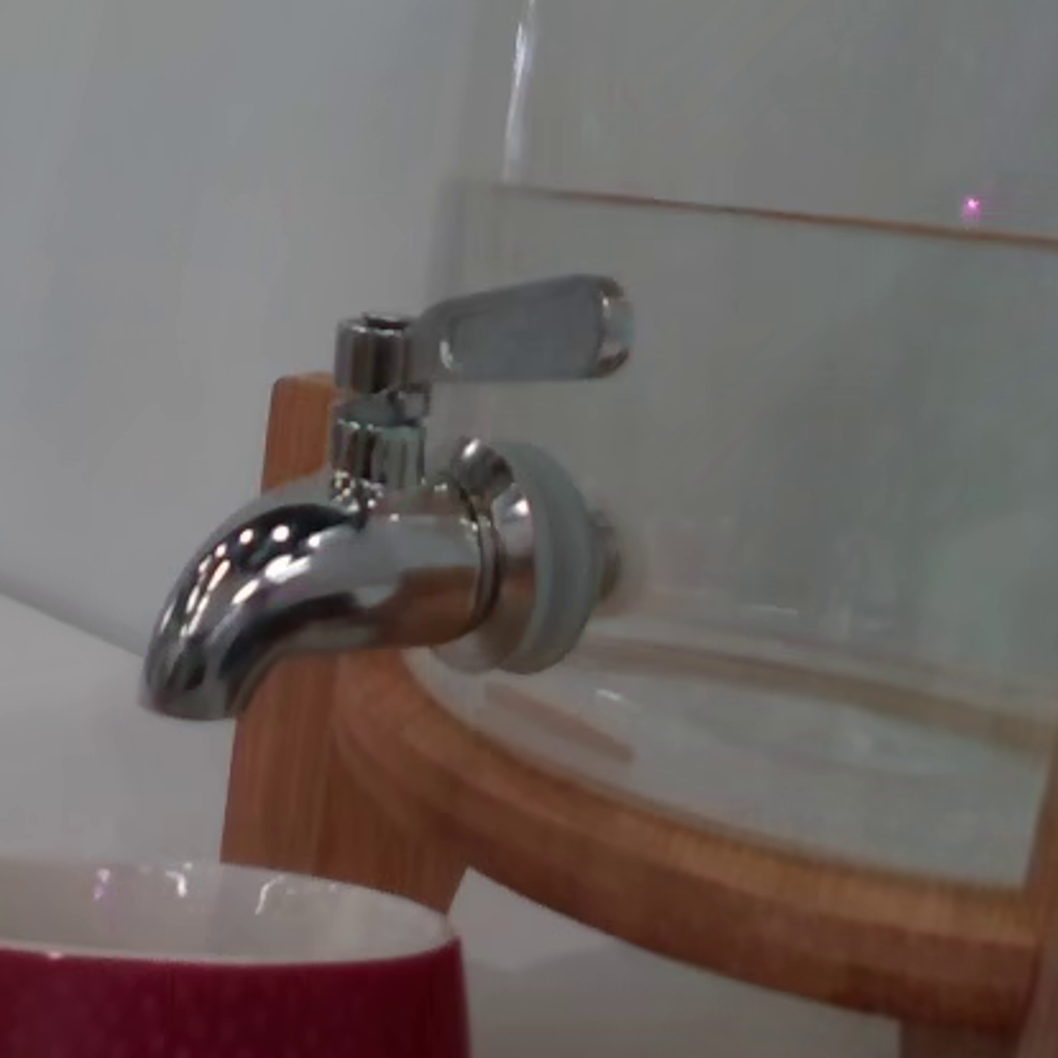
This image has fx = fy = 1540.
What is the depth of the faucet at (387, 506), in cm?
20.5
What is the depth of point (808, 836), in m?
0.202
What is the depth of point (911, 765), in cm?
20.8
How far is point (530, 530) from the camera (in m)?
0.209
